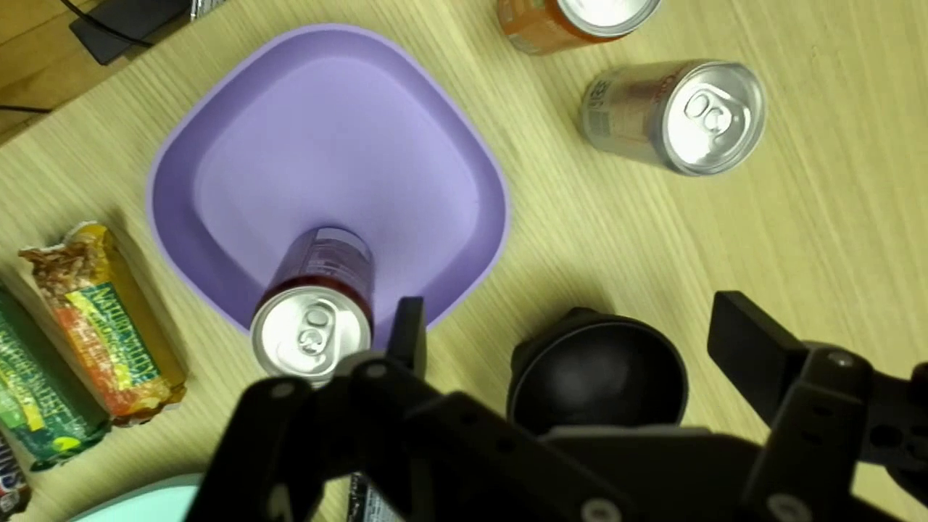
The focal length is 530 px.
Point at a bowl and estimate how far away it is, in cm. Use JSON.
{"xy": [605, 373], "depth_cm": 38.6}
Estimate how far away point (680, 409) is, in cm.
35.3
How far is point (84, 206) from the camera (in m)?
0.313
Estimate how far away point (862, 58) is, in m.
0.368
